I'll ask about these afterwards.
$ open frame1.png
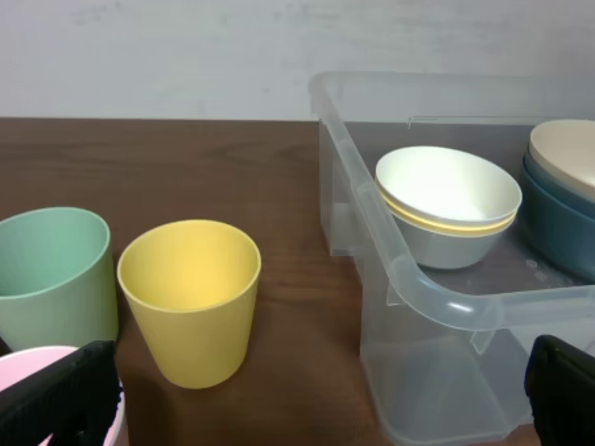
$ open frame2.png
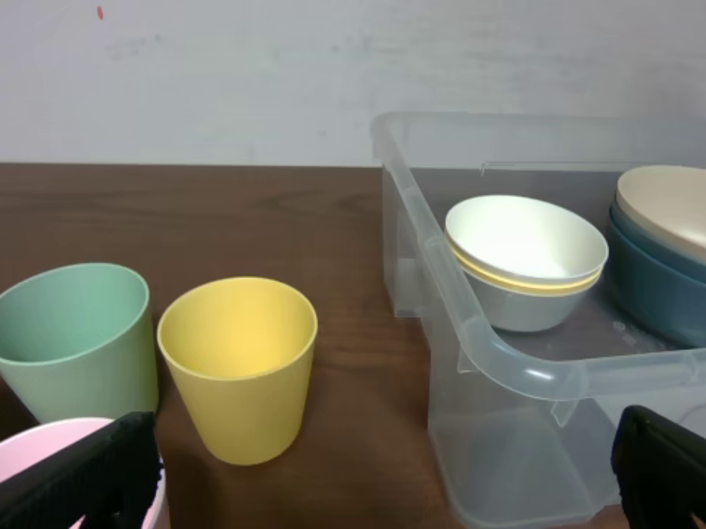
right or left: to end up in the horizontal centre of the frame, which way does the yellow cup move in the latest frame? Right.
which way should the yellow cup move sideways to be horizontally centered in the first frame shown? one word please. Right.
